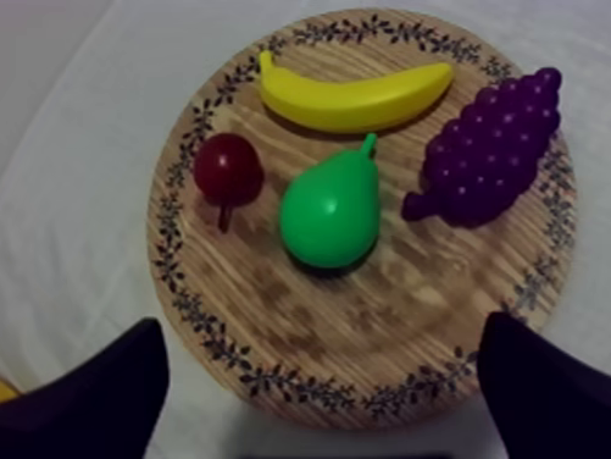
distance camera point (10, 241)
Seen from the camera, point (10, 241) lies at a depth of 437 millimeters.

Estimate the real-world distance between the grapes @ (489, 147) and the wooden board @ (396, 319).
Taking depth into account, the grapes @ (489, 147) and the wooden board @ (396, 319) are 131 millimeters apart.

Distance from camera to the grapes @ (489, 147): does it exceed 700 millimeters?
nope

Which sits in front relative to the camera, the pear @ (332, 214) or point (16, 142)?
In this photo, of the pear @ (332, 214) and point (16, 142), the one closer to the camera is the pear @ (332, 214).

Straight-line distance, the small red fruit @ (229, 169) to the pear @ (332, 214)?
From the small red fruit @ (229, 169) to the pear @ (332, 214) it is 90 millimeters.

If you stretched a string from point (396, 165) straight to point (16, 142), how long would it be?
The actual distance between point (396, 165) and point (16, 142) is close to 427 millimeters.

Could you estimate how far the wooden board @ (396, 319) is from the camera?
Relative to the camera, the wooden board @ (396, 319) sits at a depth of 315 millimeters.

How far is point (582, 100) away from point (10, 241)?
The real-world distance between point (582, 100) and point (10, 241) is approximately 562 millimeters.

